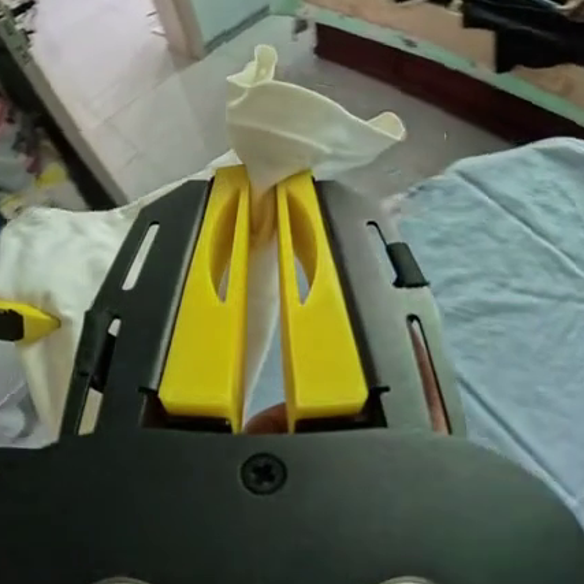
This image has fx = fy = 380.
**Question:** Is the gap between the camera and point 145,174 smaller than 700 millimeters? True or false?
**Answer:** false

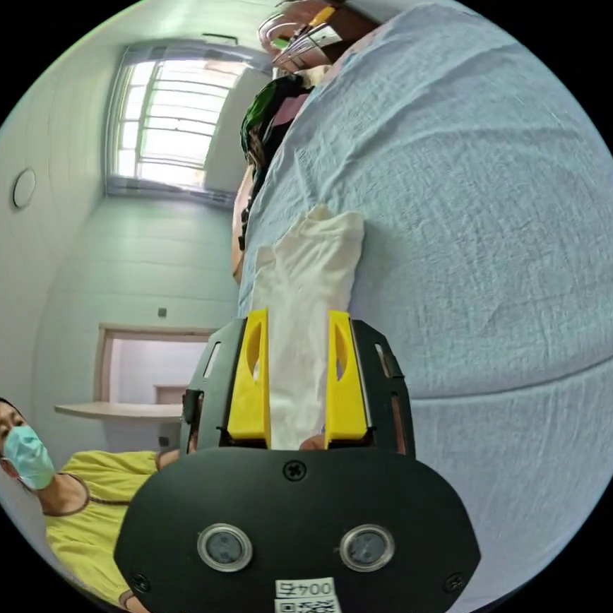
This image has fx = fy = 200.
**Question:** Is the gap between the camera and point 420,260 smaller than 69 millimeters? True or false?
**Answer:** false

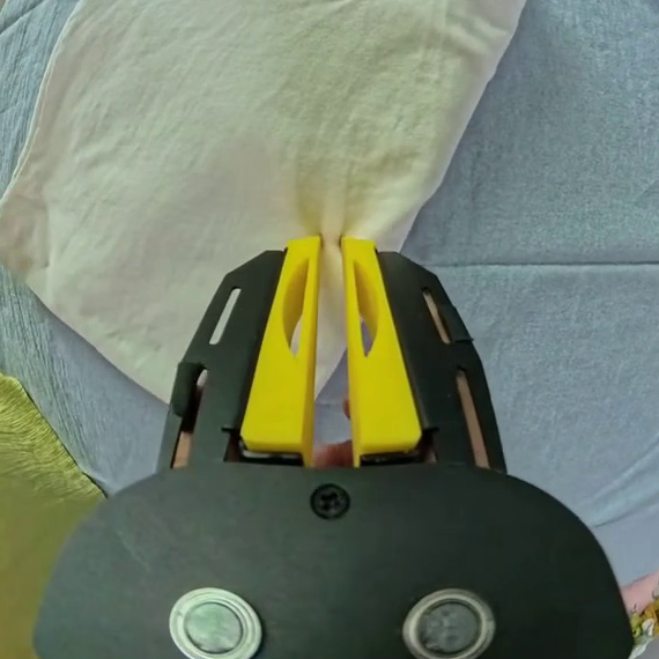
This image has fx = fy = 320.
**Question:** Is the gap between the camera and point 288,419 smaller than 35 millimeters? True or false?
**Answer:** false

